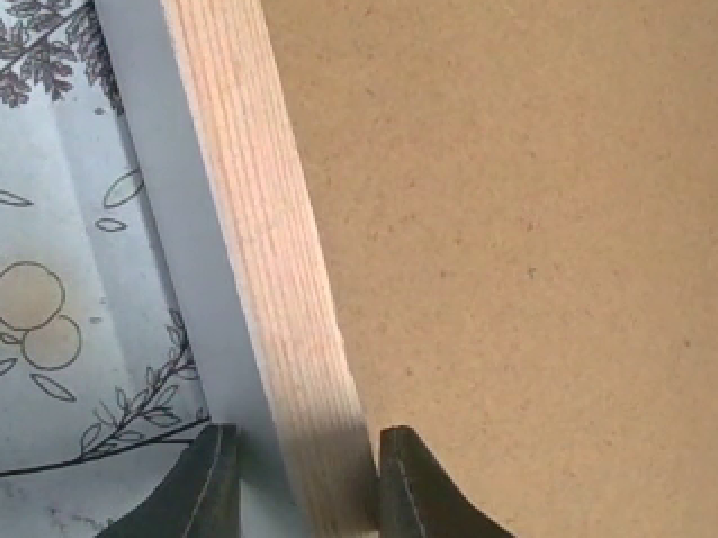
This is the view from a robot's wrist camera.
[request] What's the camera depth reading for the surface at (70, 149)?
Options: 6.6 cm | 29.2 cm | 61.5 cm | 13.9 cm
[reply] 13.9 cm
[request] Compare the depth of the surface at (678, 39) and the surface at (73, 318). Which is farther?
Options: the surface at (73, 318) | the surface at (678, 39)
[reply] the surface at (678, 39)
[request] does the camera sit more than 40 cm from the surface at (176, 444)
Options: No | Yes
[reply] No
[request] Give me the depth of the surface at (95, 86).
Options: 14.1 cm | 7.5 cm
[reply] 14.1 cm
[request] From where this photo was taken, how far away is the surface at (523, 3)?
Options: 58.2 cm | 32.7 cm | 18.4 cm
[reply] 18.4 cm
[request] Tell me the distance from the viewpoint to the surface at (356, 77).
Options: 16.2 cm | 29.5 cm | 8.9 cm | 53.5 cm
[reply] 16.2 cm
